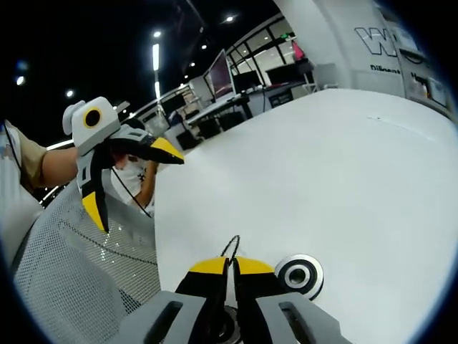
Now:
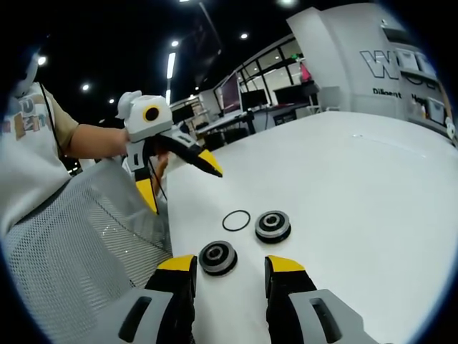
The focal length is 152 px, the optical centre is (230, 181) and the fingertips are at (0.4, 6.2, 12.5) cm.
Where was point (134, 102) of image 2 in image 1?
[73, 111]
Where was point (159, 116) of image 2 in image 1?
[102, 118]
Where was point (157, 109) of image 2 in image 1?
[97, 111]
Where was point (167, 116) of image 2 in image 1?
[112, 116]
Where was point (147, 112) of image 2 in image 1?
[87, 117]
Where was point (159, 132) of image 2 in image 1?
[107, 136]
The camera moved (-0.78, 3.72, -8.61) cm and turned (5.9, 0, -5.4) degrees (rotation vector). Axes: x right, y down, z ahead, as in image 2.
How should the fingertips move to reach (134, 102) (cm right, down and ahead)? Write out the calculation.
Match in image 1: (73, 111)
Lens distortion: too large to triangulate
Depth by eye ≈ 17.0 cm
Right of the camera ≈ -14.3 cm
Down from the camera ≈ -11.7 cm
Offset = (right, down, depth) − fingertips = (-14.3, -11.7, 17.0) − (0.4, 6.2, 12.5) = (-14.7, -17.9, 4.5) cm
Between the fingers? no
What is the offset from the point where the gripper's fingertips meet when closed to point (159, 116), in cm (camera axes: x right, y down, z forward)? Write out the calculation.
Match in image 1: (102, 118)
Lens distortion: too large to triangulate
Depth by eye ≈ 20.3 cm
Right of the camera ≈ -11.1 cm
Down from the camera ≈ -10.1 cm
Offset = (right, down, depth) − fingertips = (-11.1, -10.1, 20.3) − (0.4, 6.2, 12.5) = (-11.5, -16.3, 7.8) cm
Between the fingers? no
